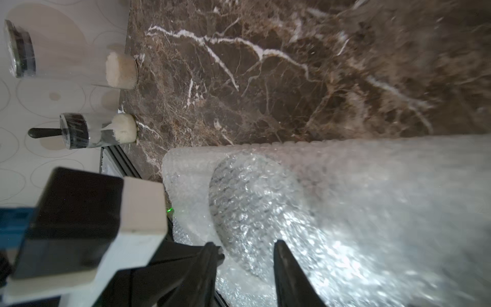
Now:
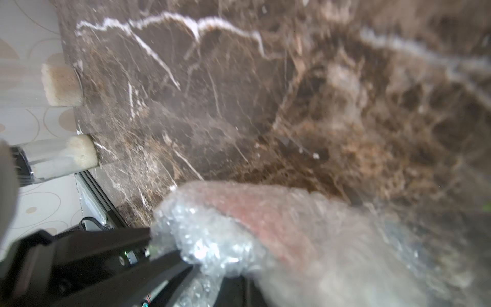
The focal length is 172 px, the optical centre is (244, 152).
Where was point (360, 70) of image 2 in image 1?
[365, 97]
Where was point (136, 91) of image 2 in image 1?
[197, 86]
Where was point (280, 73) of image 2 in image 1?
[317, 91]
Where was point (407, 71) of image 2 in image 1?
[390, 101]
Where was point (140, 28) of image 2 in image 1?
[213, 42]
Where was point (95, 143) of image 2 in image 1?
[138, 122]
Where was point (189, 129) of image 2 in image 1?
[239, 119]
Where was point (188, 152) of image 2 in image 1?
[234, 136]
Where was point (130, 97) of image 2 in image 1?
[189, 89]
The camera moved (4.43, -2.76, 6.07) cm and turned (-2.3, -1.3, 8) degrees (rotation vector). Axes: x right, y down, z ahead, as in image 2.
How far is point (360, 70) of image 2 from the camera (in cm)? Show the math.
In image 1: (365, 97)
Lens distortion: small, but non-square pixels can throw off triangulation
Estimated depth: about 8.1 cm
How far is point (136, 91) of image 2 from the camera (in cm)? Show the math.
In image 1: (197, 86)
Lens distortion: small
With the camera's turn undone = (197, 86) rotated by (2.3, 1.3, -8) degrees = (191, 85)
Disparity in x = 191 - 136 = 55 px
Pixels from centre = 191 - 244 = -53 px
Depth = (focal length * move right - pixels from centre * move ahead) / disparity = (172 * 4.43 - (-53) * 6.07) / 55 = (761.96 - (-321.71)) / 55 = 1083.67 / 55 = 19.7 cm
